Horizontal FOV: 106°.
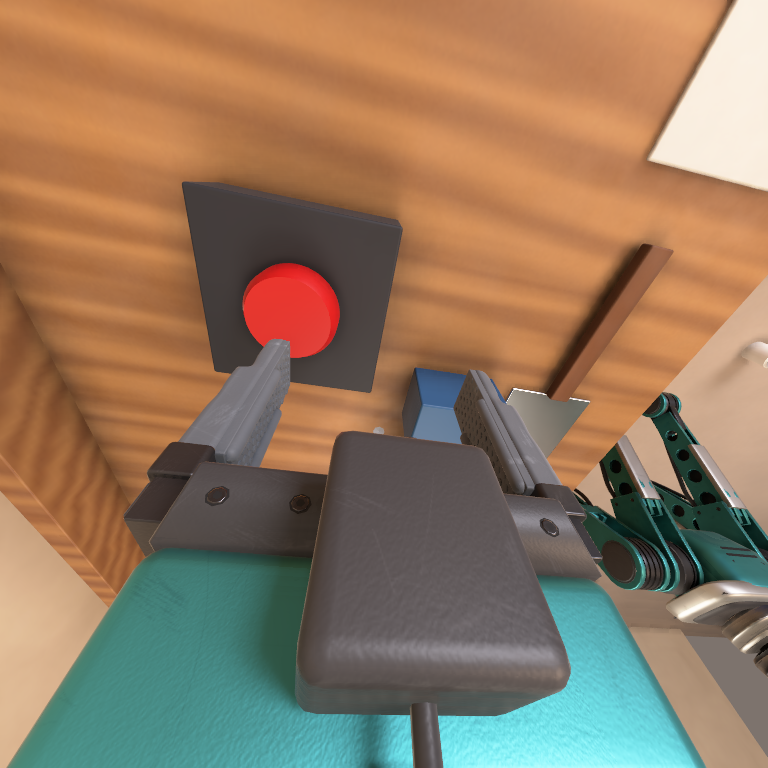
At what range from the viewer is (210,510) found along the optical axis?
0.060 m

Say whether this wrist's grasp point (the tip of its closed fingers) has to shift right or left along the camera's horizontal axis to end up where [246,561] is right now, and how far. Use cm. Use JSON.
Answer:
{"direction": "left", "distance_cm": 2.2}

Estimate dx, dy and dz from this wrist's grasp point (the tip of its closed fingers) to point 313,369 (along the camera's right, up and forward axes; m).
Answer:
(-0.059, 0.009, 0.094)

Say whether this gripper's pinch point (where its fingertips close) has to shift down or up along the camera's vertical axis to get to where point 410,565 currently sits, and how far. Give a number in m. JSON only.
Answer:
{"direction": "down", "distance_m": 0.028}

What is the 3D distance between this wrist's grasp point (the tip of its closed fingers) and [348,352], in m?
0.092

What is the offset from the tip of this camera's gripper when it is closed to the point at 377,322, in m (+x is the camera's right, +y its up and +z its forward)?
(-0.002, 0.045, 0.070)

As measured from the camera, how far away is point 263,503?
0.063 metres

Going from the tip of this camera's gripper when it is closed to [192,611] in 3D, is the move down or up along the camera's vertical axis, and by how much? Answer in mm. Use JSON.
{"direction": "down", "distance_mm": 40}

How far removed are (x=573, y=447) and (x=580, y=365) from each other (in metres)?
0.149

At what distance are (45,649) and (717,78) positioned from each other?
1491 millimetres

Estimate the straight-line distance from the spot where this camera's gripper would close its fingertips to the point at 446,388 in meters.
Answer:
0.143

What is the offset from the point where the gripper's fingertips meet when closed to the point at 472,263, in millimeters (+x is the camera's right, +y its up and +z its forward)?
(81, 102, 93)

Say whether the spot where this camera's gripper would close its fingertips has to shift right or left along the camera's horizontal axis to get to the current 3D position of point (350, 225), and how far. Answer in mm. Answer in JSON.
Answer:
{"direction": "left", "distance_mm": 19}

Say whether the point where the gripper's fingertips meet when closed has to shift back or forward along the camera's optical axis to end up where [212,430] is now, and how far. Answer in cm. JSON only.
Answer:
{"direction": "back", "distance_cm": 7.0}

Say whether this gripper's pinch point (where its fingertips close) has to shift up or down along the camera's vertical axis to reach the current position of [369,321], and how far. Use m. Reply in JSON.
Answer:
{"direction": "up", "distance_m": 0.046}

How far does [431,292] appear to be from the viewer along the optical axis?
0.265m

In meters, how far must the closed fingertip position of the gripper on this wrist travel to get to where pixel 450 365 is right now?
0.170

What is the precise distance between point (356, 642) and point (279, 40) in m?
0.287

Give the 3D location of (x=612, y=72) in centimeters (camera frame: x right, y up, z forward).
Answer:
(14.8, 20.2, 18.6)

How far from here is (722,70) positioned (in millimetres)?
184
